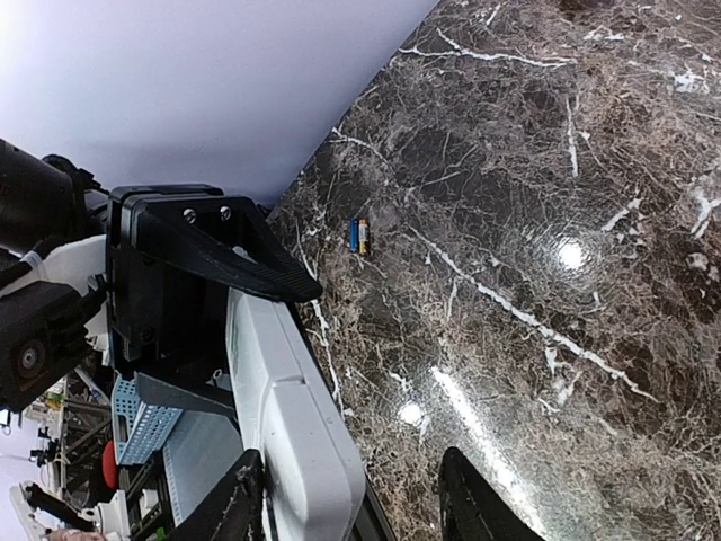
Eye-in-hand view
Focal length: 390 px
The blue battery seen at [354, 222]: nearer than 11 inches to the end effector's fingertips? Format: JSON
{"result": false}
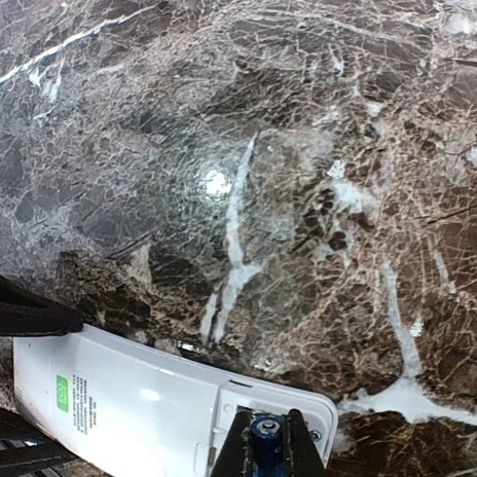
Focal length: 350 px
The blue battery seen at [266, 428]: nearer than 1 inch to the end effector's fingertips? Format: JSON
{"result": true}
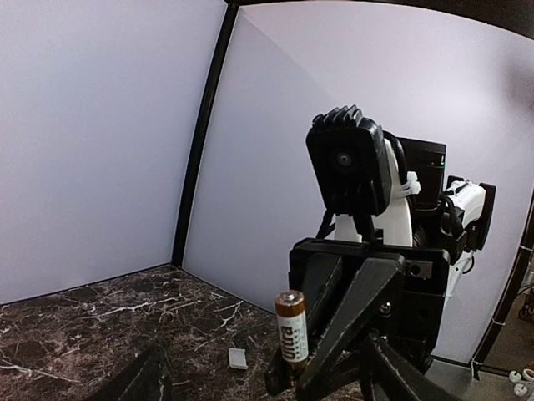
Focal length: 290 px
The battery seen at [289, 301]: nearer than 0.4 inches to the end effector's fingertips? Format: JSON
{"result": false}
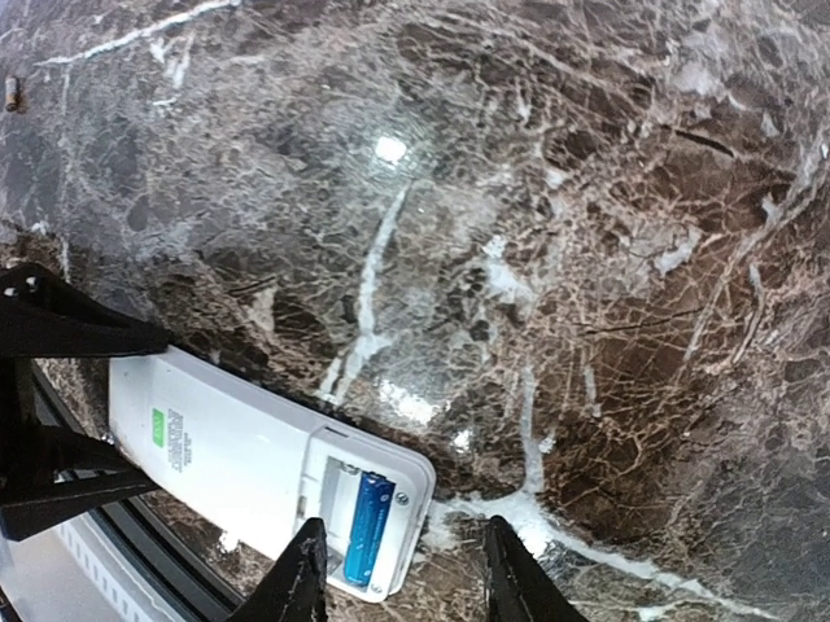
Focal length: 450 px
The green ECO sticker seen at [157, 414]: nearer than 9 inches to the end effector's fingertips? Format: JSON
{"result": true}
